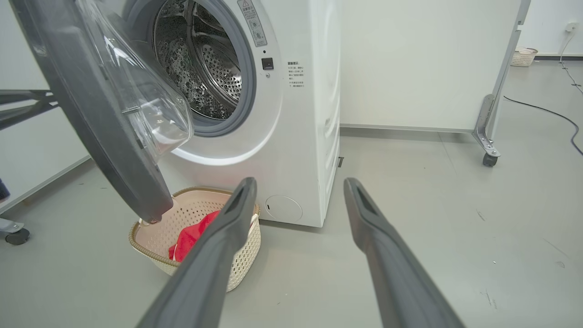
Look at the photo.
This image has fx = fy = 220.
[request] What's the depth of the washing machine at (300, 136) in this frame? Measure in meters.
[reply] About 0.421 m.
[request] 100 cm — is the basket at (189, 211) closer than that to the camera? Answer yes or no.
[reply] Yes
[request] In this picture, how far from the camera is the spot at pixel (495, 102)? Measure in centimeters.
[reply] 71.2 cm or so.
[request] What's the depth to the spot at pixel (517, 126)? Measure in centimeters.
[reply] The spot at pixel (517, 126) sits about 91.5 cm away.
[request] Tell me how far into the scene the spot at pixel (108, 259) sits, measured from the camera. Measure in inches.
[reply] The depth is 22.0 in.
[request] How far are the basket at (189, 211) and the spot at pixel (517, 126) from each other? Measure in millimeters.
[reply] 1319 mm
